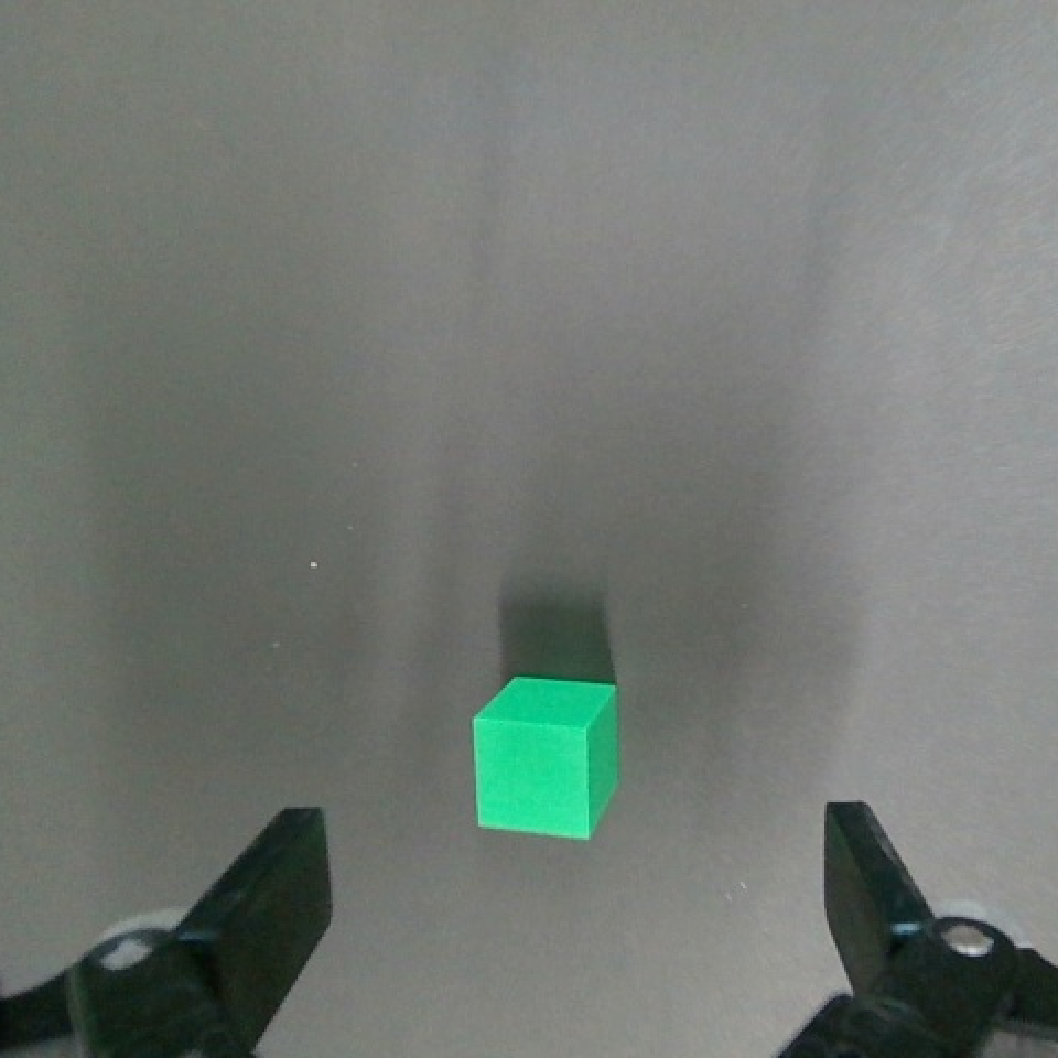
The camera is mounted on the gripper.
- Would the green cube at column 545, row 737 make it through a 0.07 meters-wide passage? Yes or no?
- yes
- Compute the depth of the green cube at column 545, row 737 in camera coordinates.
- roughly 24.5 centimeters
